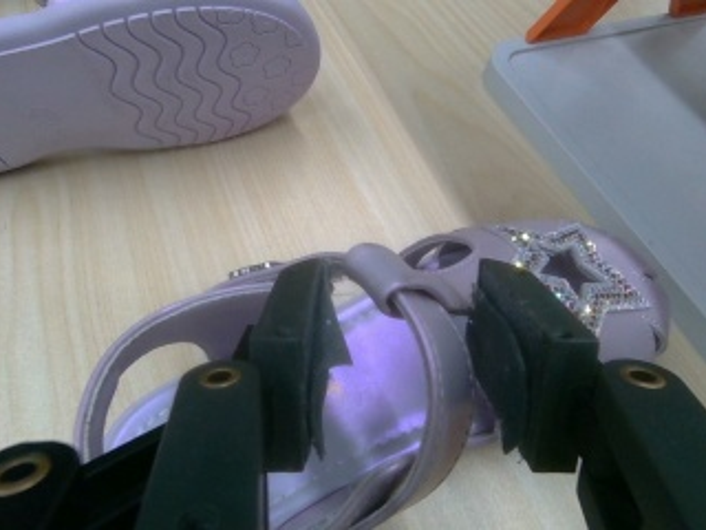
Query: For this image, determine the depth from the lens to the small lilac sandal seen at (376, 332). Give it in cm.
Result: 11.7 centimetres
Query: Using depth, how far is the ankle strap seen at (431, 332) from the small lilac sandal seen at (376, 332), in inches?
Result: 1.5 inches
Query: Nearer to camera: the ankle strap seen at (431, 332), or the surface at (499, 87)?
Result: the ankle strap seen at (431, 332)
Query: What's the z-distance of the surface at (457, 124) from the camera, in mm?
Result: 229 millimetres
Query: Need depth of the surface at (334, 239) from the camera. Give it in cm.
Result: 18.7 centimetres
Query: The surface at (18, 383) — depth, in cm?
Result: 14.7 centimetres
